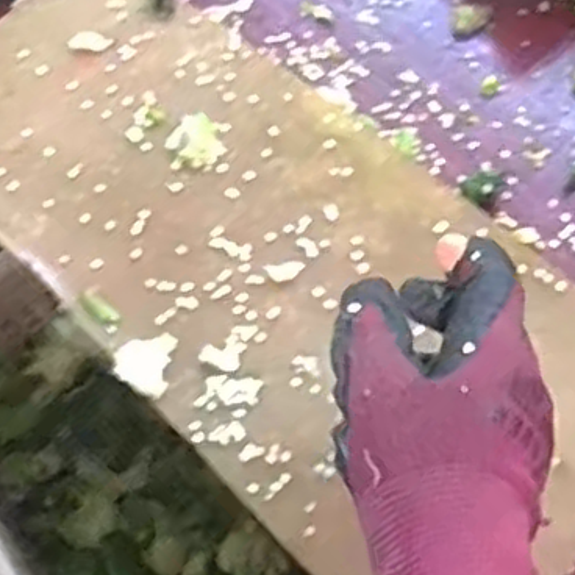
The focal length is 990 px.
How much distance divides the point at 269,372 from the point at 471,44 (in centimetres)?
22.1

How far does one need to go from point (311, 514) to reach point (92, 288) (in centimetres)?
15.7

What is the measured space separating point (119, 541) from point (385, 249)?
257 mm

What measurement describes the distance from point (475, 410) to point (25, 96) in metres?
0.348

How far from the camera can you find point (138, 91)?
0.549m

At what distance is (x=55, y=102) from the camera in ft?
1.810

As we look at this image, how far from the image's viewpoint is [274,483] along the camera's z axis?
17.75 inches

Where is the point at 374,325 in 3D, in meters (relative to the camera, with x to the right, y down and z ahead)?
(0.031, 0.013, 0.346)

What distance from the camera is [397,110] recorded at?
0.531 meters

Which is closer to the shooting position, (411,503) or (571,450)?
(411,503)

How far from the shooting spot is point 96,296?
0.498 metres

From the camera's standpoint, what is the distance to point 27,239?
51.8 cm

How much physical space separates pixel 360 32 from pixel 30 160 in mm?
197

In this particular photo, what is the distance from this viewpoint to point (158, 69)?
21.79 inches

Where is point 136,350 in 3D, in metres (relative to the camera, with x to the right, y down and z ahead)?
(-0.071, 0.030, 0.475)

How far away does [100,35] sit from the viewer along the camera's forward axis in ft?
1.856

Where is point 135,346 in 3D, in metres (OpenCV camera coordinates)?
(-0.072, 0.027, 0.477)

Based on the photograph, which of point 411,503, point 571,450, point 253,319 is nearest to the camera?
point 411,503

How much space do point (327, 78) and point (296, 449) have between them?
0.689 ft

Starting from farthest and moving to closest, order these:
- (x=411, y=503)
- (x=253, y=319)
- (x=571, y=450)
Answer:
(x=253, y=319) > (x=571, y=450) > (x=411, y=503)

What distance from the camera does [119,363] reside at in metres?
0.472
